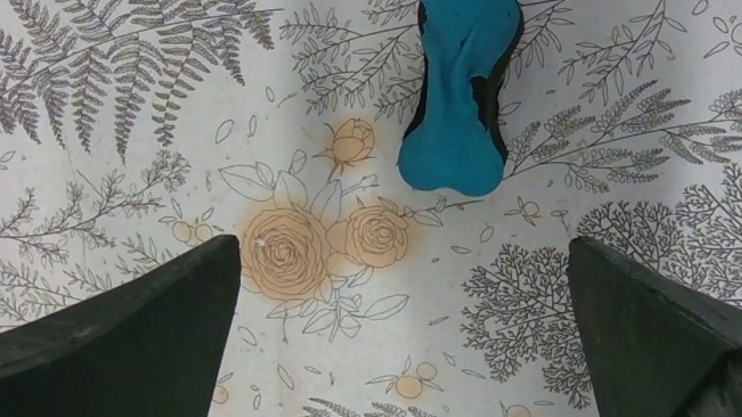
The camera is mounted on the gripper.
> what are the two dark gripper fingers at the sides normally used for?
They're used to grasp and hold objects.
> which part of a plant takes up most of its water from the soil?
The roots
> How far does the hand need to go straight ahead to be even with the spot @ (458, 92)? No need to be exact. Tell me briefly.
The spot @ (458, 92): 0.07 m.
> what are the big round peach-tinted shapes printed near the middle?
Printed rose-like flowers
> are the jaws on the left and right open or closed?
They're open, with a wide gap between them.
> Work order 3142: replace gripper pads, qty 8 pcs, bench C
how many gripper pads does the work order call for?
The work order calls for 8 pcs.
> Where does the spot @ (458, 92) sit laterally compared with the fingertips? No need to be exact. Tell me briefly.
0.02 m to the right, more or less.
